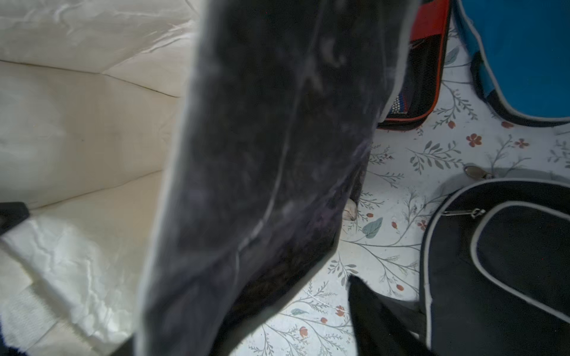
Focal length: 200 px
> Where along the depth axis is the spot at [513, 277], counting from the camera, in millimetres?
approximately 186 millimetres
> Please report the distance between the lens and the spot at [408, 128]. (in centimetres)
approximately 27.9 centimetres
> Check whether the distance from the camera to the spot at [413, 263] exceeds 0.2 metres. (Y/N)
Y
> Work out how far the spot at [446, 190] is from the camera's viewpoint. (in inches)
approximately 10.2 inches
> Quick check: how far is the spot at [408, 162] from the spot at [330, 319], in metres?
approximately 0.228 metres
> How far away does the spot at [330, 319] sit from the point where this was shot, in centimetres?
approximately 26.7 centimetres
